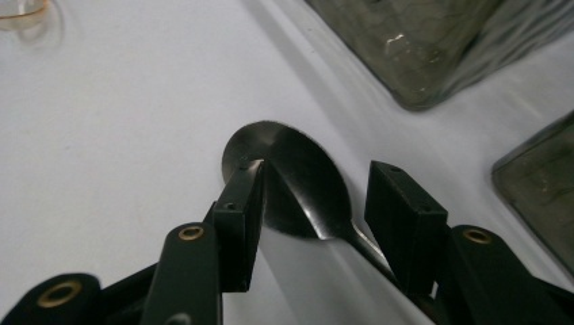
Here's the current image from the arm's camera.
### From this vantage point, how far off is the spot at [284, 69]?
0.138 m.

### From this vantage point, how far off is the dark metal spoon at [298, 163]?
0.100 m.

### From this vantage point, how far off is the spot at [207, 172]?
0.118 m.

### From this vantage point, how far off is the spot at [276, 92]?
0.132 m.

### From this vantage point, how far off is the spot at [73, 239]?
0.109 m.

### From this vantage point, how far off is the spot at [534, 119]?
0.120 m.

